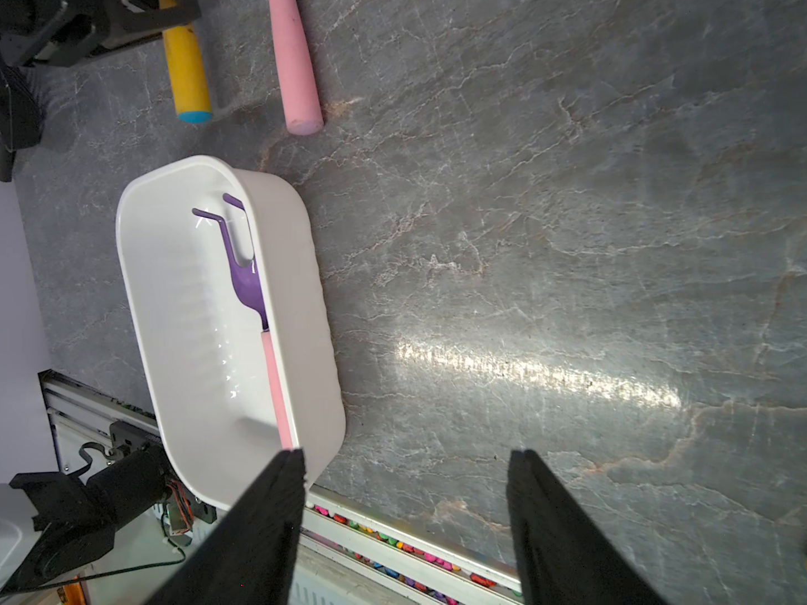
Please report the distance between the lens and the storage box located at <188, 307>. I need it in centimeters.
33.4 centimeters.
Does reaching the storage box located at <188, 307> mean moving the hand left or right?
Left.
